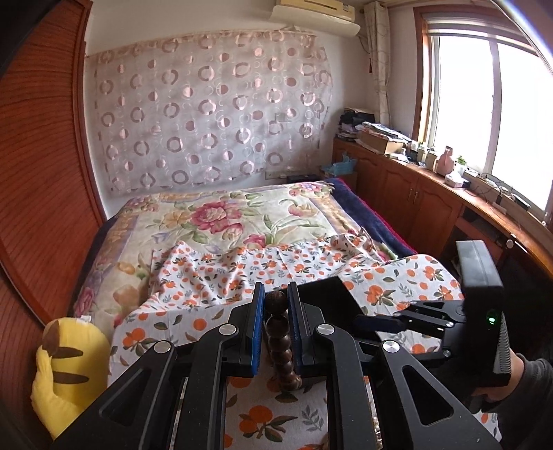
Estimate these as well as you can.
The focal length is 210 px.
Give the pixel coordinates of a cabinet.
(431, 200)
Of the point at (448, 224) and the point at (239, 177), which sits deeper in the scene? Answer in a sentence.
Between the point at (448, 224) and the point at (239, 177), the one lying at greater depth is the point at (239, 177).
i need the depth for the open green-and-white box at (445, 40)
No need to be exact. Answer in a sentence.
The camera can't see the open green-and-white box from here.
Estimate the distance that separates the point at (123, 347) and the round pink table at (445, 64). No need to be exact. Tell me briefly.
I don't see a round pink table.
